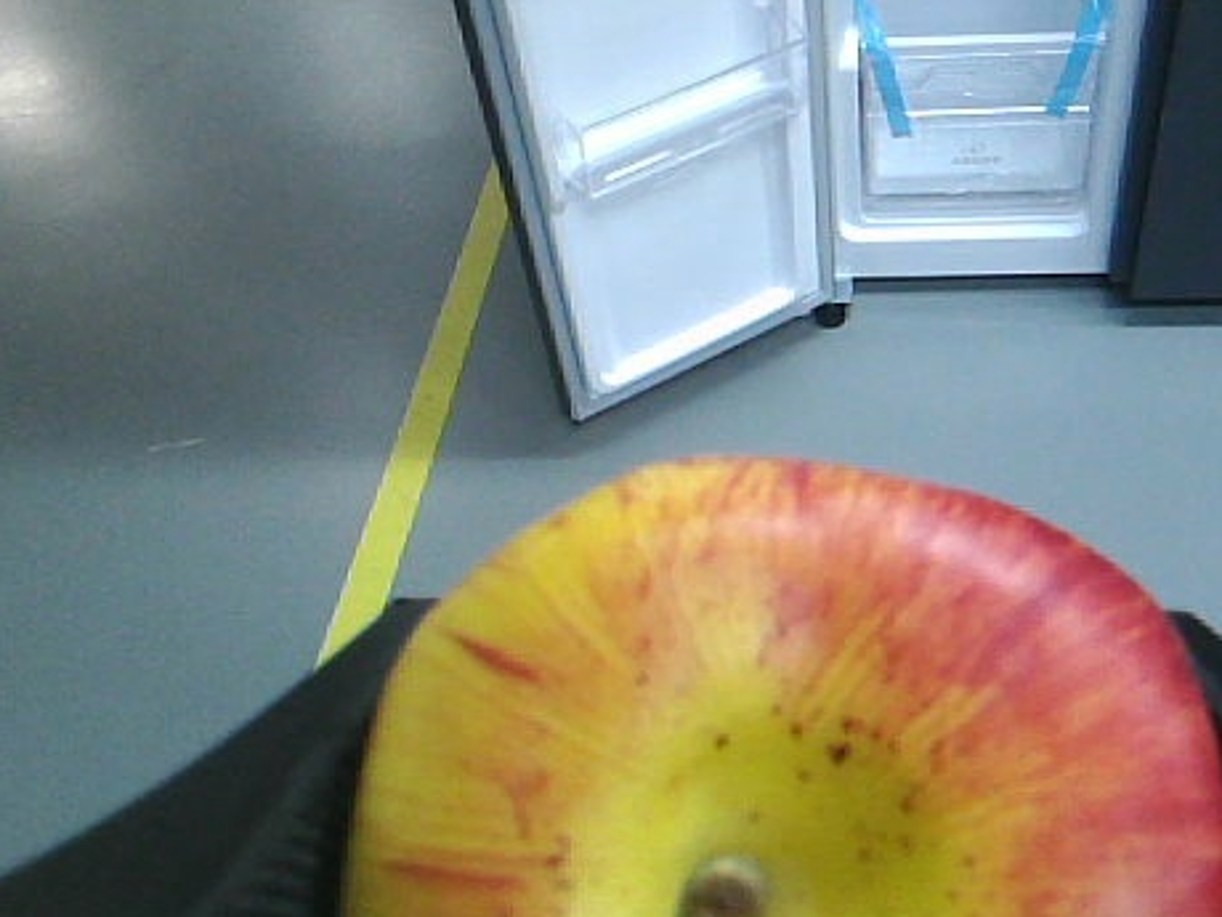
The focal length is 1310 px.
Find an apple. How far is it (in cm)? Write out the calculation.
Pixel: (782, 753)
Opposite edges: (367, 754), (1218, 754)
Apparent size = 1218 - 367 = 851 px
Actual size ~ 5.9 cm
Distance = focal length * actual size / apparent size = 1310 * 5.9 / 851 = 9.1 cm
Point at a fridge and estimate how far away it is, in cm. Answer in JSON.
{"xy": [806, 30], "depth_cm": 139.8}
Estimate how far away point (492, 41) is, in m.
1.210
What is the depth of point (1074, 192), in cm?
172.6
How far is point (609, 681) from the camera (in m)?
0.090
